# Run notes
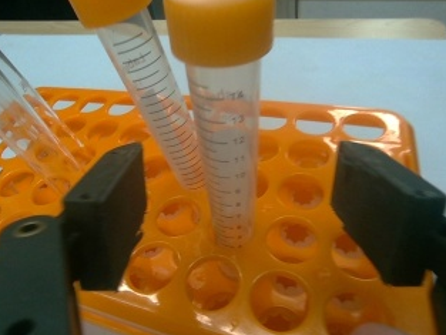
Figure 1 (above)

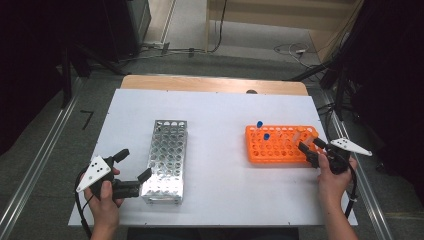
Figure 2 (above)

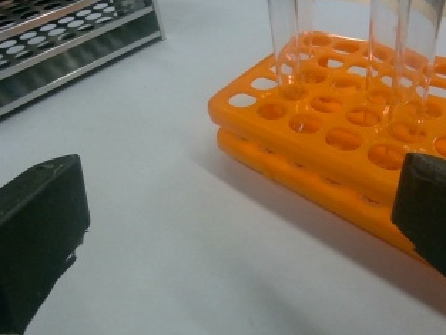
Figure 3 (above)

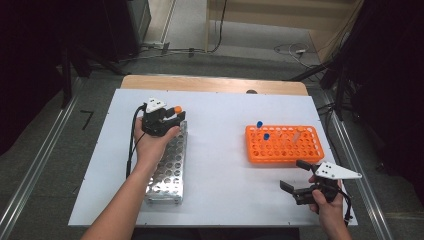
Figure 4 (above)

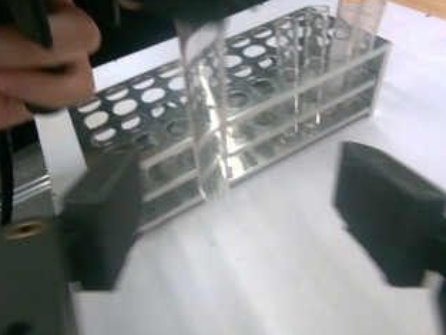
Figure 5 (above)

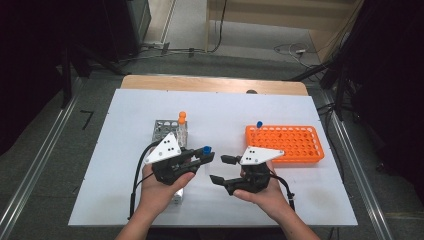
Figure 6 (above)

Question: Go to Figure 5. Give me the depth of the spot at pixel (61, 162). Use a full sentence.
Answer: The estimated depth of the spot at pixel (61, 162) from the camera is 315 millimetres.

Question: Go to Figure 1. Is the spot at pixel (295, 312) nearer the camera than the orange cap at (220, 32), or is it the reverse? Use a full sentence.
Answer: When the spot at pixel (295, 312) and the orange cap at (220, 32) are compared by distance to the camera, the closer is the orange cap at (220, 32).

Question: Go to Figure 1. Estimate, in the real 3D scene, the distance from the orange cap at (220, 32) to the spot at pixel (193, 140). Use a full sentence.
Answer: Going straight from the orange cap at (220, 32) to the spot at pixel (193, 140) covers 67 millimetres.

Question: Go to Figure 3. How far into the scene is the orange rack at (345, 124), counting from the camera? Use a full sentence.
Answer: The picture puts the orange rack at (345, 124) at a depth of 166 millimetres.

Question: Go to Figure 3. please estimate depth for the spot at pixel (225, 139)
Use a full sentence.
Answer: The distance from the camera to the spot at pixel (225, 139) comes out to 205 millimetres.

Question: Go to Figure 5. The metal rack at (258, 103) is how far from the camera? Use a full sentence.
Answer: The metal rack at (258, 103) appears at a camera distance of 216 millimetres.

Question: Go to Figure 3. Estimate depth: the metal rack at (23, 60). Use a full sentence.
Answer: The metal rack at (23, 60) has a depth from the camera of 290 millimetres.

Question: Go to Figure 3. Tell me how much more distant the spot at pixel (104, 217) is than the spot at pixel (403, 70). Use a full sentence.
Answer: The distance from the camera to the spot at pixel (104, 217) minus the distance to the spot at pixel (403, 70) comes out to 65 millimetres.

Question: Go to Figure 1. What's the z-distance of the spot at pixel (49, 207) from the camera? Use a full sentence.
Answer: Relative to the camera, the spot at pixel (49, 207) sits at a depth of 137 millimetres.

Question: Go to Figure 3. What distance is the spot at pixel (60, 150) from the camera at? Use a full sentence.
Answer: In camera coordinates, the spot at pixel (60, 150) has a depth of 257 millimetres.

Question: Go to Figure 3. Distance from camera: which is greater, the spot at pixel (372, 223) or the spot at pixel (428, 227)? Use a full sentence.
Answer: Of the spot at pixel (372, 223) and the spot at pixel (428, 227), the camera is farther from the spot at pixel (372, 223).

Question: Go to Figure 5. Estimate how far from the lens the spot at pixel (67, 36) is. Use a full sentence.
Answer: The distance from the camera to the spot at pixel (67, 36) is 141 millimetres.

